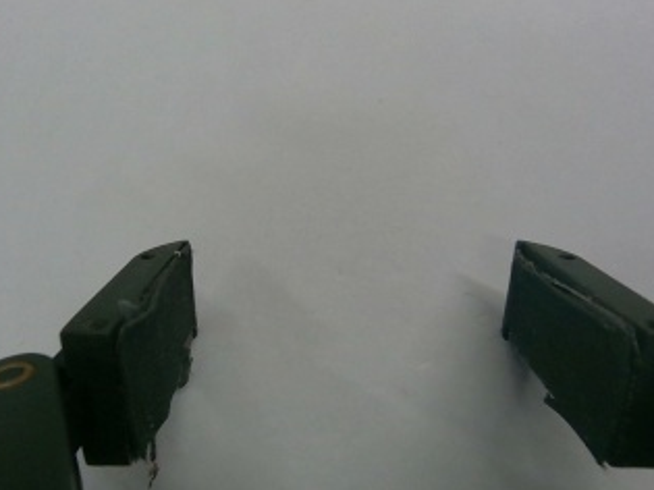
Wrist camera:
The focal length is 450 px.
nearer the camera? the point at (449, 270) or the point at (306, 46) The point at (449, 270) is nearer.
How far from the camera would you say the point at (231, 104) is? About 162 millimeters.
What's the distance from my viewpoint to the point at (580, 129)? Roughly 169 millimeters from the viewpoint.
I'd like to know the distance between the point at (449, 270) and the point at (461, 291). Approximately 7 millimeters.
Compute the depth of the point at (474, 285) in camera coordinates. The depth is 141 millimeters.
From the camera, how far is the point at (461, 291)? Around 140 millimeters.
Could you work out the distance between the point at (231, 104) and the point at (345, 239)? Around 66 millimeters, point to point.
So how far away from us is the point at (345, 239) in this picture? Roughly 144 millimeters.
